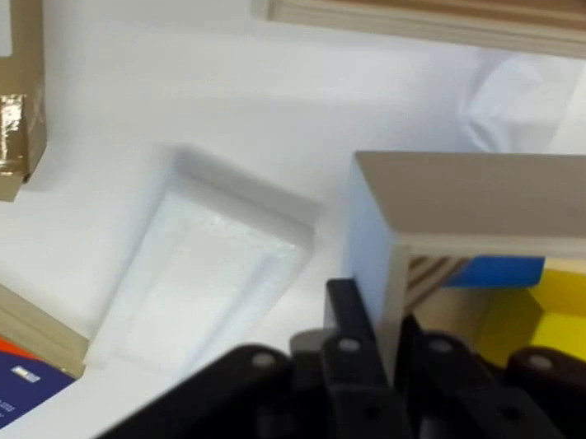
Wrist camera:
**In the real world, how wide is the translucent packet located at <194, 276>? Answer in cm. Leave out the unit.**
11.8

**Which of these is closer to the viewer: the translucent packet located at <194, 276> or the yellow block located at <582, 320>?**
yellow block

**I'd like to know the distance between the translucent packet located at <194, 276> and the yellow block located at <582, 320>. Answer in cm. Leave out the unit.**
33.9

